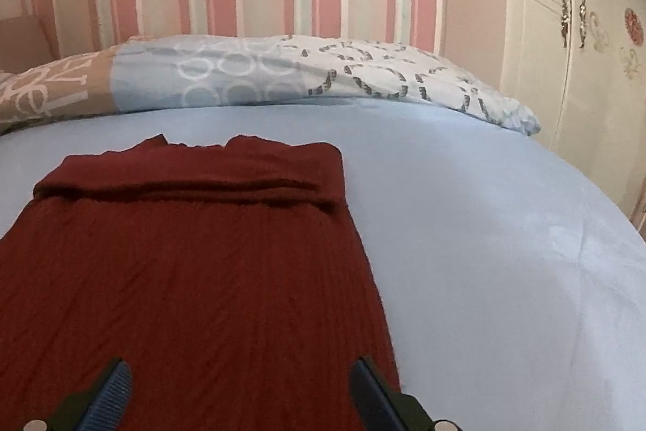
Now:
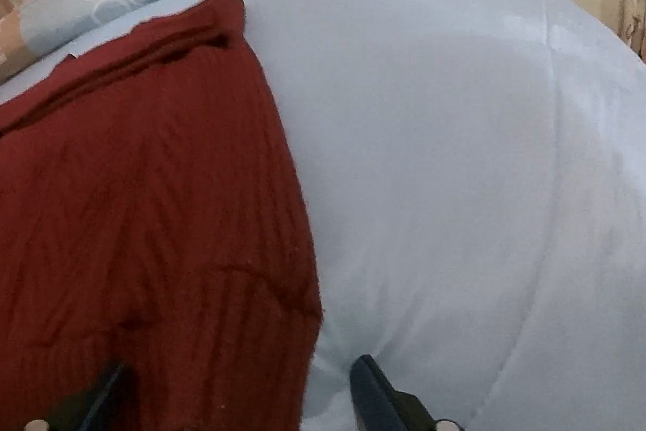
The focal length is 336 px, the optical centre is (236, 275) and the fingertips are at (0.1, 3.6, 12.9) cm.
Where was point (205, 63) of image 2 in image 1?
[313, 228]
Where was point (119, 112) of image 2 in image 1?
[221, 243]
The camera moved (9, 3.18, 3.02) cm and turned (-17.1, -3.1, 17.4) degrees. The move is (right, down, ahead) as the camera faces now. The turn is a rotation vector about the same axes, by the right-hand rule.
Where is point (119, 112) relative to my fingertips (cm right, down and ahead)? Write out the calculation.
Same point in image 1: (221, 243)
Lens distortion: too large to triangulate
Depth ~ 24.3 cm
Right of the camera ~ -9.7 cm
Down from the camera ~ -13.5 cm
Offset = (right, down, depth) - fingertips = (-9.7, -13.5, 24.3) - (0.1, 3.6, 12.9) = (-9.8, -17.1, 11.4) cm
Between the fingers? no
